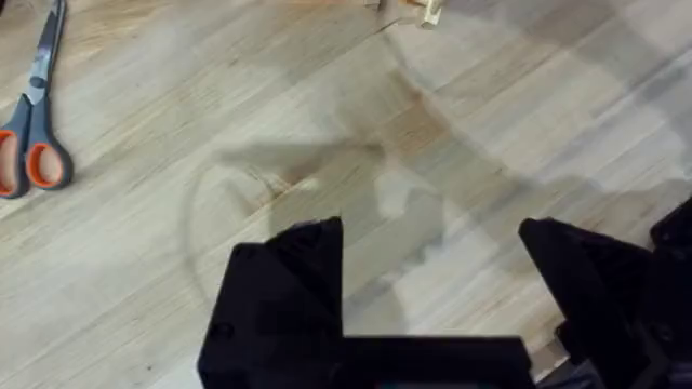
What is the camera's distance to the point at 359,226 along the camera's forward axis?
44.5cm

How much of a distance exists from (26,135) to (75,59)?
0.297 feet

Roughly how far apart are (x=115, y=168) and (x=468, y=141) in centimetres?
38.9

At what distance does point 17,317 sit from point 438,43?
0.54 m

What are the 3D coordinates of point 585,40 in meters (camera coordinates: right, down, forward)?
(0.291, -0.189, 0.471)

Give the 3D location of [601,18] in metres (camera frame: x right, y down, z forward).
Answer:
(0.311, -0.216, 0.473)

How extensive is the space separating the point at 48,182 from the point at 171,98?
0.488 ft

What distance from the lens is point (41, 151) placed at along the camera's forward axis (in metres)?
0.40

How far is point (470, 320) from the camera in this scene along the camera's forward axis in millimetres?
462

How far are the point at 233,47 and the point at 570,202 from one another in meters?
0.43

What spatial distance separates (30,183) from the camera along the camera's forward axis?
40.1 centimetres

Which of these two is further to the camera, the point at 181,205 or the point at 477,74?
the point at 477,74

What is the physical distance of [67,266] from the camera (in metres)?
0.41

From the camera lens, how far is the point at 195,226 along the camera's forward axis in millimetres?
424

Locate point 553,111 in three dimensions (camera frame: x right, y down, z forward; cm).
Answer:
(25.0, -10.3, 46.9)

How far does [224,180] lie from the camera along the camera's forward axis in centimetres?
42.6

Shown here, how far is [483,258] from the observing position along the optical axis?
1.518 feet

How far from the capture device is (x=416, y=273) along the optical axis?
1.488 feet

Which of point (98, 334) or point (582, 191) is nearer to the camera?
point (98, 334)

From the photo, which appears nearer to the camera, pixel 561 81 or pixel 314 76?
pixel 314 76

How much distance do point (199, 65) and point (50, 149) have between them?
0.562ft
